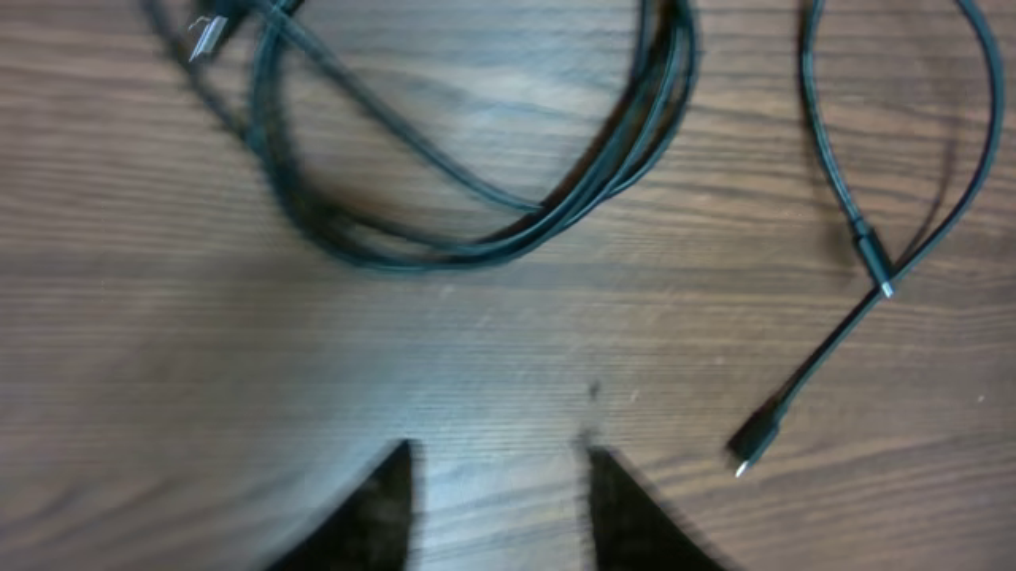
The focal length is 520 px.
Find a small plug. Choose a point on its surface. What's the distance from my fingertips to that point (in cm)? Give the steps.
Where the fingertips would meet: at (504, 469), depth ≈ 9.5 cm
Small plug: at (753, 438), depth ≈ 25.0 cm
Ahead = object depth - fingertip depth = 25.0 - 9.5 = 15.5 cm
Right of the fingertips ≈ 11.9 cm
Down from the fingertips ≈ 4.0 cm
Distance = √(ahead² + right² + down²) = √(15.5² + 11.9² + 4.0²) = 19.9 cm
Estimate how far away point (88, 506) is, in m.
0.202
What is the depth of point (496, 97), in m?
0.189
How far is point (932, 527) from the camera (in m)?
0.290
